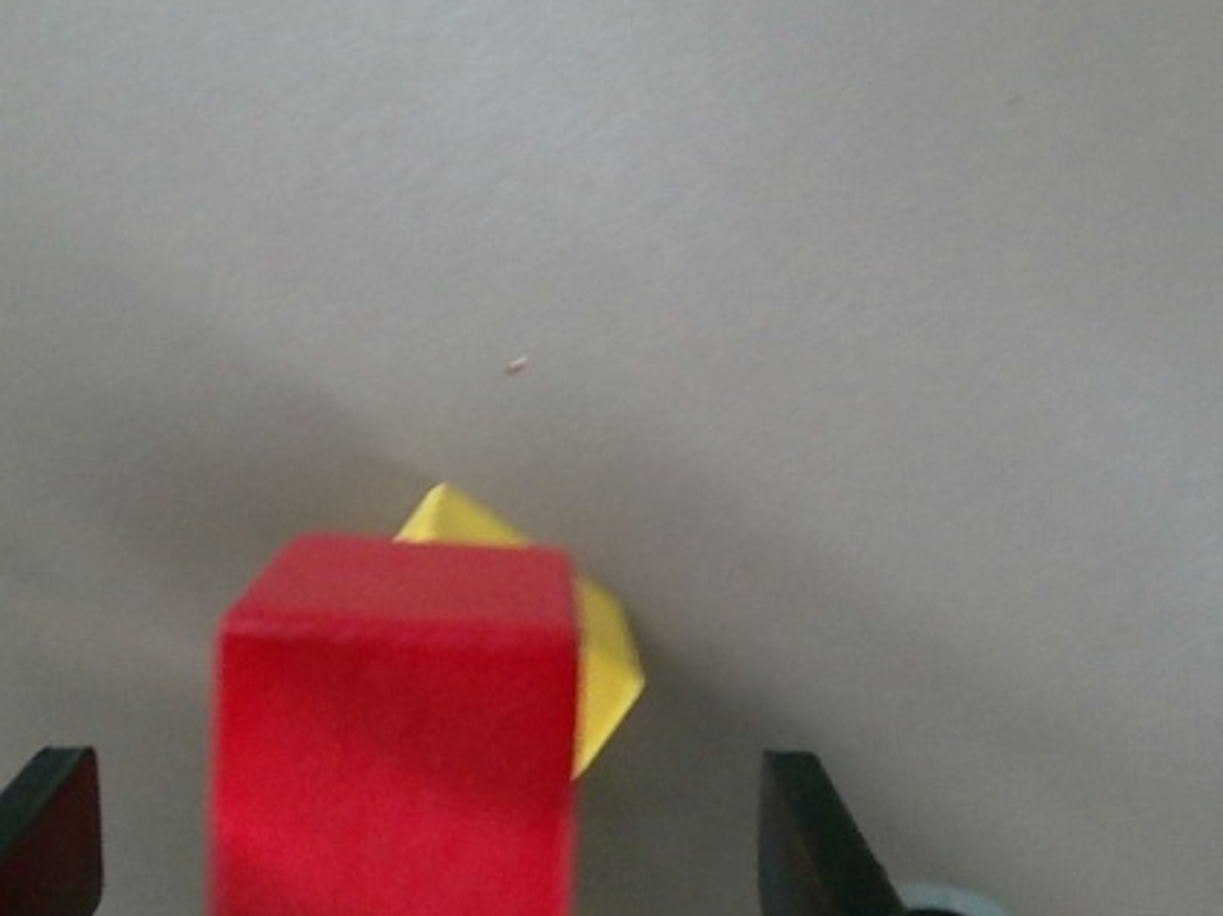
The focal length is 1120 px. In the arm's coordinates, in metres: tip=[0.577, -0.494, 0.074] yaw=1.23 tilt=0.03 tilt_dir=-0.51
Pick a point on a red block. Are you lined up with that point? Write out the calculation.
Red block: at (394, 723)
Going straight down, the gripper lands at: (433, 777)
Error right in the image ≈ -0.003 m
Error up in the image ≈ 0.017 m
Image right, in the arm's axes = (cos(yaw), sin(yaw)) = (cos(1.23), sin(1.23)) = (0.334, 0.942)
Image up, in the arm's axes = (-sin(yaw), cos(yaw)) = (-0.942, 0.334)
Move = error right × image right + error up × image up = -0.003 × (0.334, 0.942) + 0.017 × (-0.942, 0.334) = (-0.017, 0.003) m
New position = tip + move = (0.577, -0.494) + (-0.017, 0.003) = (0.560, -0.491) m
Length of the move = √((-0.017)² + 0.003²) = 0.017 m
Lined up (within 0.02 m)? 0.017 < 0.02, so yes
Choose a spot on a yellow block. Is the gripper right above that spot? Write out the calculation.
Yellow block: at (446, 515)
Going straight down, the gripper lands at: (433, 777)
Error right in the image ≈ -0.001 m
Error up in the image ≈ 0.021 m
Image right, in the arm's axes = (cos(yaw), sin(yaw)) = (cos(1.23), sin(1.23)) = (0.334, 0.942)
Image up, in the arm's axes = (-sin(yaw), cos(yaw)) = (-0.942, 0.334)
Move = error right × image right + error up × image up = -0.001 × (0.334, 0.942) + 0.021 × (-0.942, 0.334) = (-0.020, 0.006) m
New position = tip + move = (0.577, -0.494) + (-0.020, 0.006) = (0.557, -0.488) m
Length of the move = √((-0.020)² + 0.006²) = 0.021 m
Lined up (within 0.02 m)? 0.021 ≥ 0.02, so no
